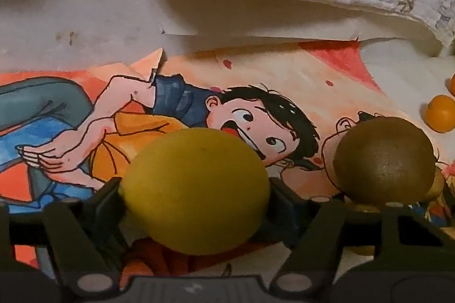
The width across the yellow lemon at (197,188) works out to 5.6 cm.
